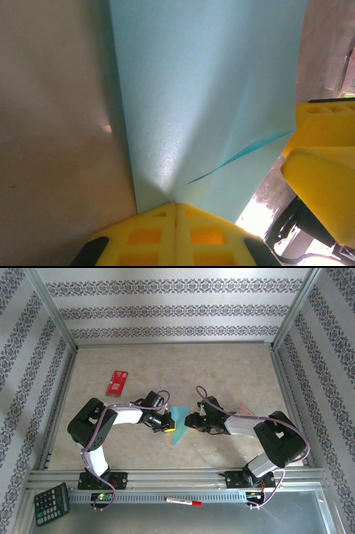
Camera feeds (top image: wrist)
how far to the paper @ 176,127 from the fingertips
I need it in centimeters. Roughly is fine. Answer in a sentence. Measured at the fingertips, my distance to the paper @ 176,127 is 4 cm.
